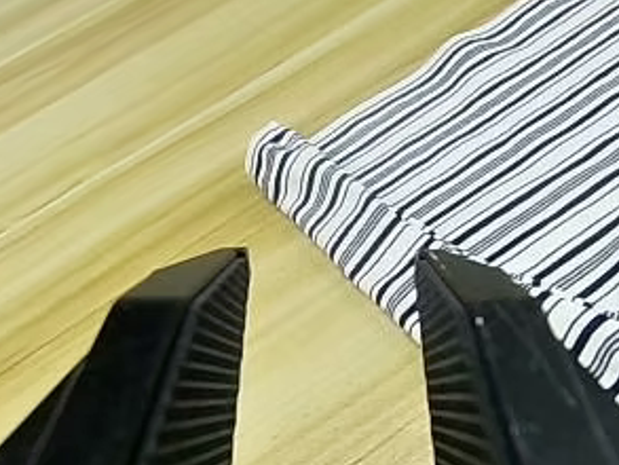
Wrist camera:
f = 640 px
Q1. which is nearer, the surface at (360, 286) or the surface at (237, 368)
A1. surface at (237, 368)

Q2. farther from camera: the surface at (277, 149) or the surface at (347, 41)?
A2. surface at (347, 41)

Q3. distance from the surface at (347, 41) to the surface at (383, 305)? In metres, please.
A3. 0.214

Q4. What's the length of the vector from the surface at (474, 341) to the surface at (360, 286)? In metres, please.
A4. 0.201

Q5. In this image, is the surface at (273, 149) over 0.1 m away from the camera? Return a boolean.
A5. True

